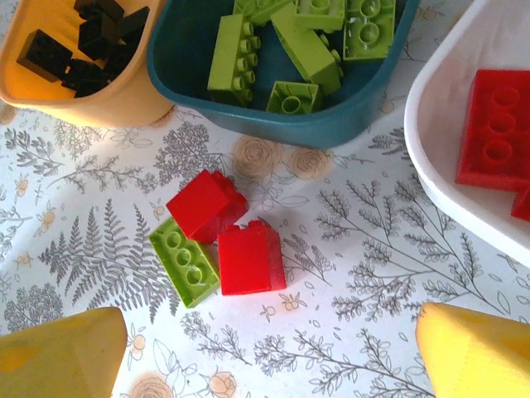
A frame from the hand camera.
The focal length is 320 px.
### A vertical partition drawn in the image halfway between the lime green lego located at 194,275 and the lime green brick located at 291,99 splits the picture in two. Which part holds the lime green lego located at 194,275: left or right?
left

### If a pointer landed on the lime green brick located at 291,99 when it was meant for the lime green lego located at 194,275, which direction would correct it, left or right?
left

### With y growing downward, would a filter keeping objects whose y is smaller than the y of the lime green brick located at 291,99 keep the lime green lego located at 194,275?
no

